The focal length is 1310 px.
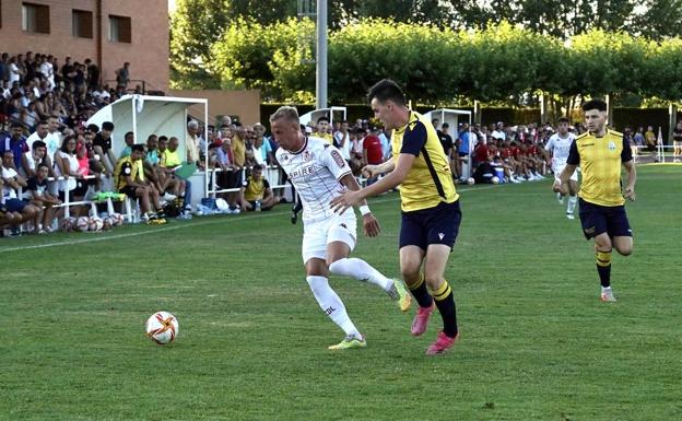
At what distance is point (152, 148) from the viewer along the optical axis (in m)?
25.1

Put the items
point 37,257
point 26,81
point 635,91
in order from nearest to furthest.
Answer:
point 37,257, point 26,81, point 635,91

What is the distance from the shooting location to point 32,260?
17.0 meters

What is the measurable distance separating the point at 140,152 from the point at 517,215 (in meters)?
7.37

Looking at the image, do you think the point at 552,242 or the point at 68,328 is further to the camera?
the point at 552,242

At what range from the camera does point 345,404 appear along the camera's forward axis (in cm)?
780

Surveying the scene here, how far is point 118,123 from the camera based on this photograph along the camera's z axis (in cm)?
2595

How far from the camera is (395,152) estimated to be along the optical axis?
31.9ft

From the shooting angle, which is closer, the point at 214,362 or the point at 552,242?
the point at 214,362

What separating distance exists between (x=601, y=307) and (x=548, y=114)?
67.4m

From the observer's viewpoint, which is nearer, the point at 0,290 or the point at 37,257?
the point at 0,290

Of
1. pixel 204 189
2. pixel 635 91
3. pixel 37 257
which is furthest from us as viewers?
pixel 635 91

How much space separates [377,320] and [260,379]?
2887 millimetres

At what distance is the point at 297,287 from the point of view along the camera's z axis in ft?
45.8

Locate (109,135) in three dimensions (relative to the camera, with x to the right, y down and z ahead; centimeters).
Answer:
(-422, -138, 2400)

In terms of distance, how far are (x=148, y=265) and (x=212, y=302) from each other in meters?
3.87

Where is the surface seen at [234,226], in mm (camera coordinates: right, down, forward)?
(-1884, 290, 23234)

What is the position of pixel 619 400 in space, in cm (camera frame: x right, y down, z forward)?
(166, 113, 784)

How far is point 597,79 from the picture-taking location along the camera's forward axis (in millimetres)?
67125

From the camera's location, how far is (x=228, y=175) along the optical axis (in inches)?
1100

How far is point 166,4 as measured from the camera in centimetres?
4747

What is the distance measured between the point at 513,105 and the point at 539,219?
5276 centimetres

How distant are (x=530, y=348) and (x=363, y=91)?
159 feet
